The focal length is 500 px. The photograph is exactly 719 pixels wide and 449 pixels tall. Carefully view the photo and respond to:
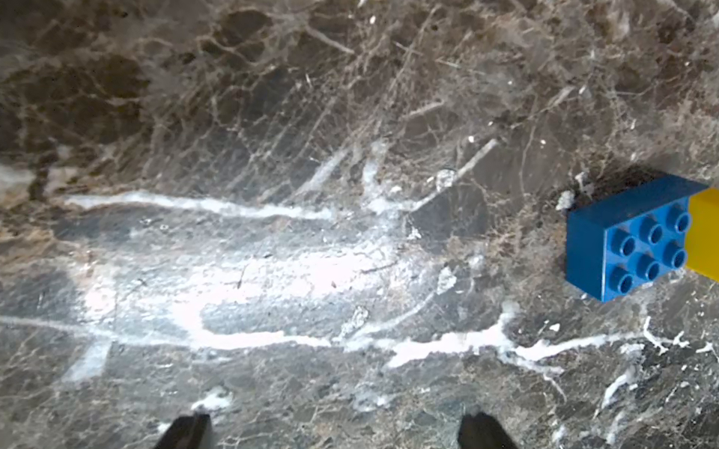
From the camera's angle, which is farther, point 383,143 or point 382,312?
point 382,312

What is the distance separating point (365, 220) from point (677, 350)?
0.219m

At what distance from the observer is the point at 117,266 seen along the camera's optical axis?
0.143m

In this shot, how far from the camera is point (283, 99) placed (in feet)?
0.484

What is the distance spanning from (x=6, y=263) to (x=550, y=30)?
0.189 m

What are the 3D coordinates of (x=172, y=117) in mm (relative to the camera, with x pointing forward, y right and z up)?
(135, -52, 28)

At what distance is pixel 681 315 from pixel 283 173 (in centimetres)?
24.3

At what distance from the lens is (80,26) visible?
0.118 m

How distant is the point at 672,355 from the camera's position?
0.296 metres

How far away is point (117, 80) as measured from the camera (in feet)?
0.413

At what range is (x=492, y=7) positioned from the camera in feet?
0.556

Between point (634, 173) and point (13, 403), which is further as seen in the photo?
point (634, 173)

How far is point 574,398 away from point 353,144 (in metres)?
0.180

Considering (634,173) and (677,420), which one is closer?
(634,173)

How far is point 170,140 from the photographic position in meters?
0.137

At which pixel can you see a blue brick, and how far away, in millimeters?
(628, 241), 211 millimeters

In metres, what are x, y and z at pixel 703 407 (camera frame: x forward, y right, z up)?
(0.332, 0.207, -0.100)

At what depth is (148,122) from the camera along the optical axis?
0.133m
